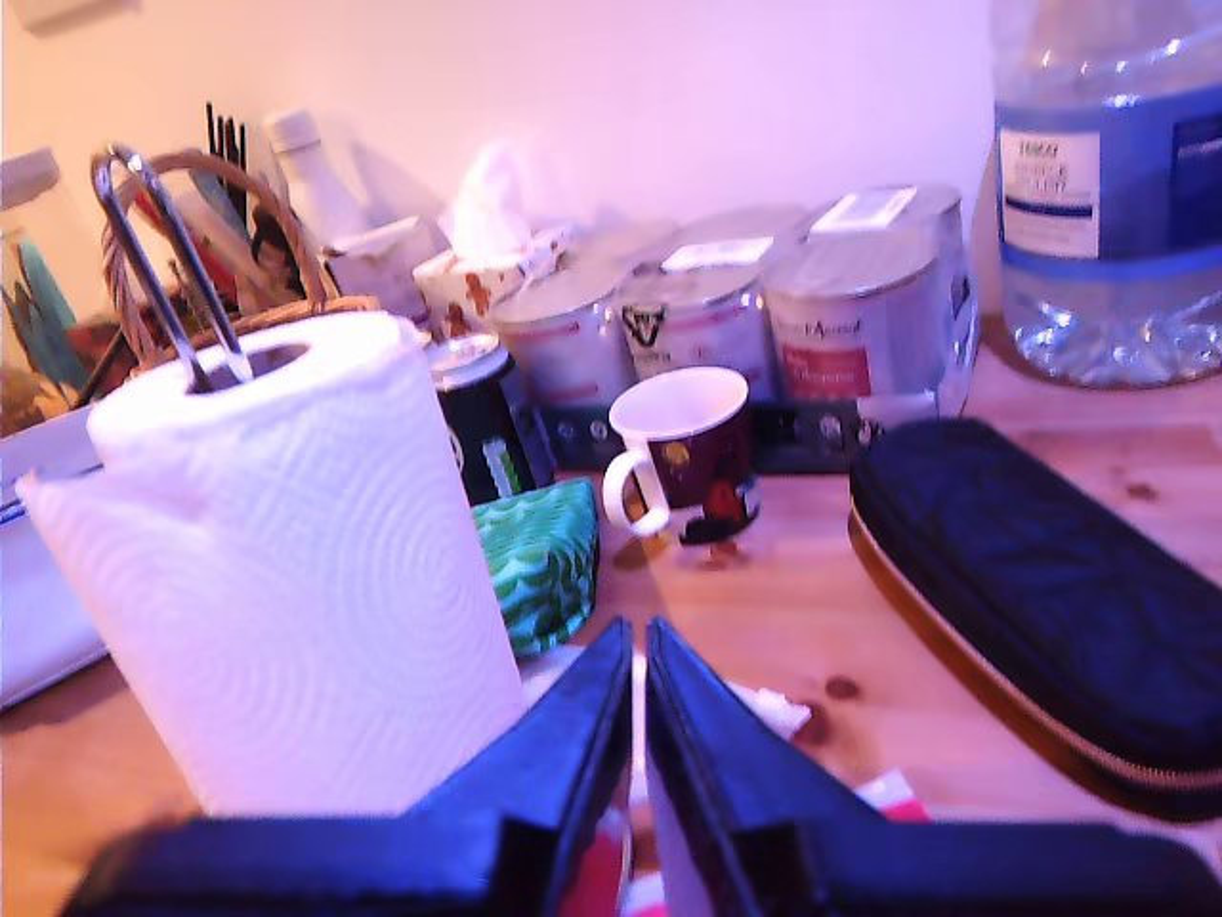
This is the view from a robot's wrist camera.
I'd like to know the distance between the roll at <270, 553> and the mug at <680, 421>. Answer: The straight-line distance between the roll at <270, 553> and the mug at <680, 421> is 31.0 centimetres.
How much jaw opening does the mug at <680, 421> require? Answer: A gripper closing on the mug at <680, 421> needs an opening of about 8.0 centimetres.
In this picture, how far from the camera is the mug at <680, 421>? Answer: The range from the camera to the mug at <680, 421> is 49.6 centimetres.
